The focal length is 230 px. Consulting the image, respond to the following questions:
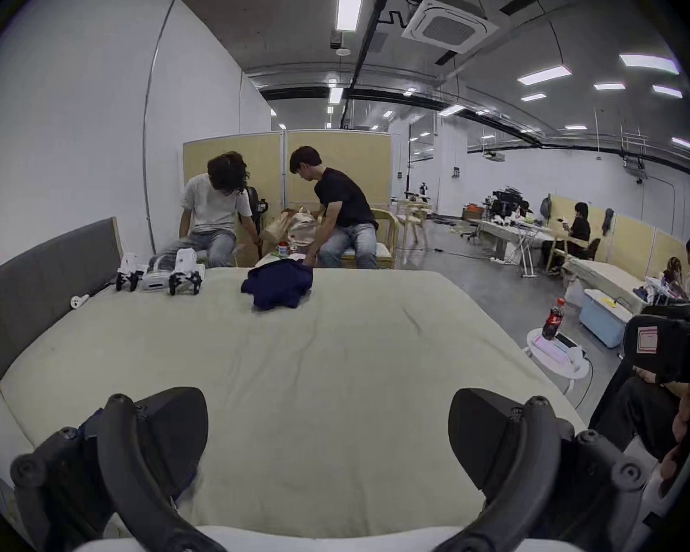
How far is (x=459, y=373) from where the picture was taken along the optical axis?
20.48 inches

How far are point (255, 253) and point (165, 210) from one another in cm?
93.1

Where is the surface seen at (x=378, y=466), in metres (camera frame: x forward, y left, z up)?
(0.302, -0.064, -0.327)

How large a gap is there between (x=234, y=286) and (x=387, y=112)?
749.9 cm

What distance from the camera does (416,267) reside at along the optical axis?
8.990 ft

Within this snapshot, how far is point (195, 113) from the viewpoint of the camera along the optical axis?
169.5 cm

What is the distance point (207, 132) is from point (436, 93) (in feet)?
21.26

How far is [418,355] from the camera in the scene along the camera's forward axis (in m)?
0.59

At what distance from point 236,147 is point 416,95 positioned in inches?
244.40

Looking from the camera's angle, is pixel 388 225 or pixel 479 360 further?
pixel 388 225

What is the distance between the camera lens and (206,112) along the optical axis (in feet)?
6.30

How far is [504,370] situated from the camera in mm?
514

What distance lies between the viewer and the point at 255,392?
1.441 ft

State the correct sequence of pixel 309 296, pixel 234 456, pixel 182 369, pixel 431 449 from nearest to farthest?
pixel 234 456
pixel 431 449
pixel 182 369
pixel 309 296

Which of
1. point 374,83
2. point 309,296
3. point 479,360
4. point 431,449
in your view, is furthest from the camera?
point 374,83

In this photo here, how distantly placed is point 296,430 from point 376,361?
273 mm

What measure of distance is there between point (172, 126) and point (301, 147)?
134.7cm

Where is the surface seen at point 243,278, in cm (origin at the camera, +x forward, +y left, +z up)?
(102.3, 48.3, -1.2)

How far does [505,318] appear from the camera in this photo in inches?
64.78

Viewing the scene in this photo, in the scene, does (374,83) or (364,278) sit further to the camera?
(374,83)

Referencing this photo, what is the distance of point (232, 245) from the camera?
4.689 feet

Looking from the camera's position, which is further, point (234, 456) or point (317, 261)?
point (317, 261)

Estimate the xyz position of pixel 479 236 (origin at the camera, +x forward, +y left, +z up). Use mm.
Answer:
(4036, -2678, 796)
